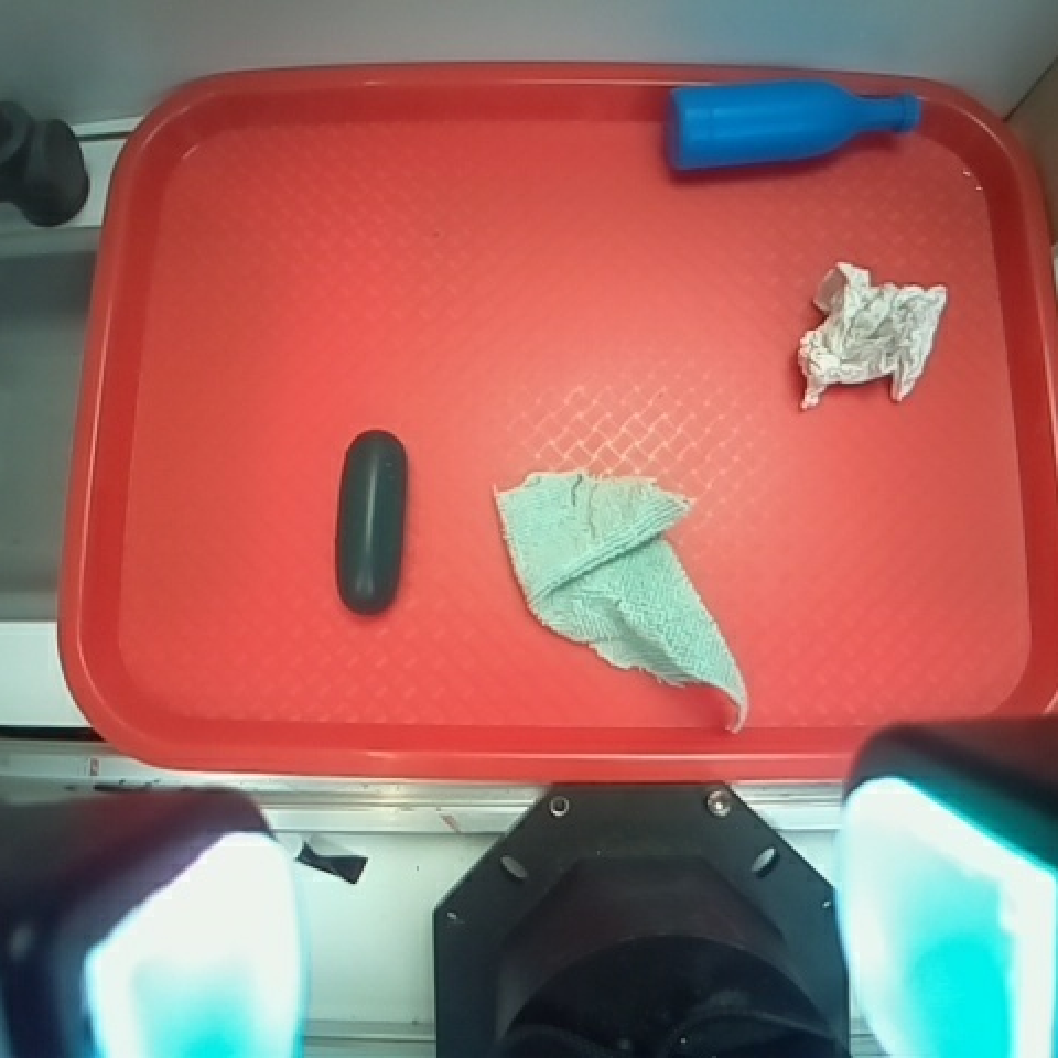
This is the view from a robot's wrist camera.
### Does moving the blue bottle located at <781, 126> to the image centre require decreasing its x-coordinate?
yes

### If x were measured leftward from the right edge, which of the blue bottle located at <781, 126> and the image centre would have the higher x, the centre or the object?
the centre

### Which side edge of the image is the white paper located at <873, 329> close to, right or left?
right

